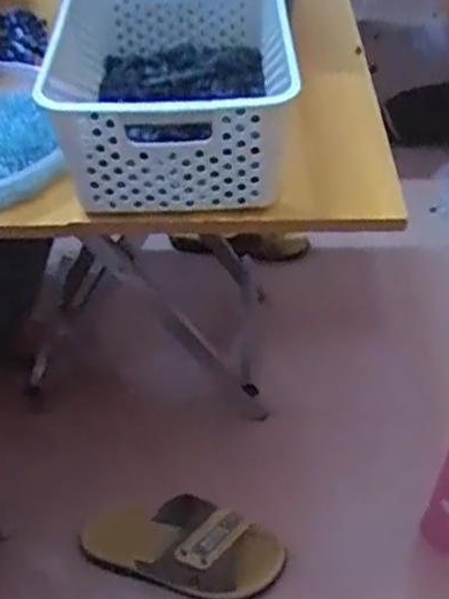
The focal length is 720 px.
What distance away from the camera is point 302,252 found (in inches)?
51.48

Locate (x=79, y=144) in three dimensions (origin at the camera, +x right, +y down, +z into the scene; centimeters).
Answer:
(-11.5, -12.2, 58.2)

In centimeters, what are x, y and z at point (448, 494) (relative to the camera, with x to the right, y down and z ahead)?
(26.8, 23.3, 83.8)

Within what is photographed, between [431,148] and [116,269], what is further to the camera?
[431,148]

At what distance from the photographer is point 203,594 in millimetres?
872

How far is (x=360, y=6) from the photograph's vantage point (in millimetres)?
2044

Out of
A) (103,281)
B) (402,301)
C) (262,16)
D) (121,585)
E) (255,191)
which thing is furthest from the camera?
(402,301)

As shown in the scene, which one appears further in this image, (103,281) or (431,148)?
(431,148)

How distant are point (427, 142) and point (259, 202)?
0.91 meters

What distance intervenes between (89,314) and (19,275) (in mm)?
217

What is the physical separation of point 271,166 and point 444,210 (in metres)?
0.88

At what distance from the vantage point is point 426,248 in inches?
54.59

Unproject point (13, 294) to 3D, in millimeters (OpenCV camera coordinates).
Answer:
(-265, -5, 913)

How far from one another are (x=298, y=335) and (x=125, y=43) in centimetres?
60.8

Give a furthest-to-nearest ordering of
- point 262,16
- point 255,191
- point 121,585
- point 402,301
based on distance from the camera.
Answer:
1. point 402,301
2. point 121,585
3. point 262,16
4. point 255,191

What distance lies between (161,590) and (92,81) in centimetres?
61.5

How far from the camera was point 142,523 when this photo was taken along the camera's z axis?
0.91 m

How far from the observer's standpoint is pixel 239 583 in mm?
869

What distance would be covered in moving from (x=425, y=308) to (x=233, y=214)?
819 mm

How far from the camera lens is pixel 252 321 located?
116.6 cm

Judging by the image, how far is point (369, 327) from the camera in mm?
1330

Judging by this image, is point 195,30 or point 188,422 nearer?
point 195,30

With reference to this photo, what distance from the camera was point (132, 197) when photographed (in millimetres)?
606
